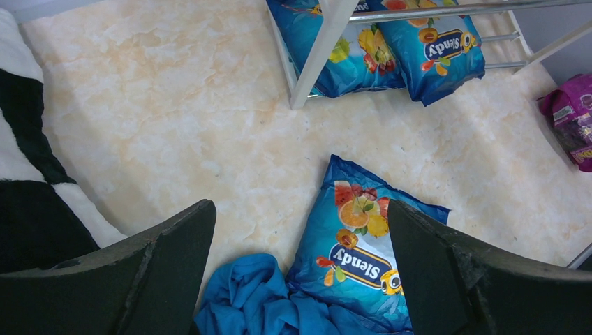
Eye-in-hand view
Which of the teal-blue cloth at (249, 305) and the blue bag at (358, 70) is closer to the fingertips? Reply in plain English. The teal-blue cloth sits closer.
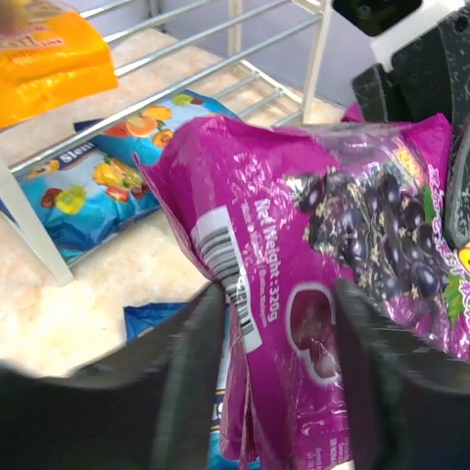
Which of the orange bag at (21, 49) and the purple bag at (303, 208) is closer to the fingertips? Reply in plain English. The purple bag sits closer.
